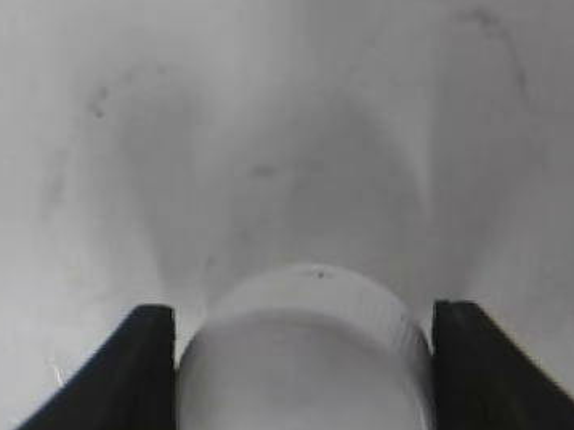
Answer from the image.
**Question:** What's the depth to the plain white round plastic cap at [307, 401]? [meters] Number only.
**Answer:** 0.114

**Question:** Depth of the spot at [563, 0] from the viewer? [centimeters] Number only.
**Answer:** 10.8

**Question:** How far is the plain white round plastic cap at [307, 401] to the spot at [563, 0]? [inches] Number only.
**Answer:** 2.6

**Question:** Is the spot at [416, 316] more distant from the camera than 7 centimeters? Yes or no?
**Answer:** Yes.

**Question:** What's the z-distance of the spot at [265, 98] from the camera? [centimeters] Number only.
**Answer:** 11.9

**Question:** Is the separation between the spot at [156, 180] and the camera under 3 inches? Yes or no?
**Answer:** No.

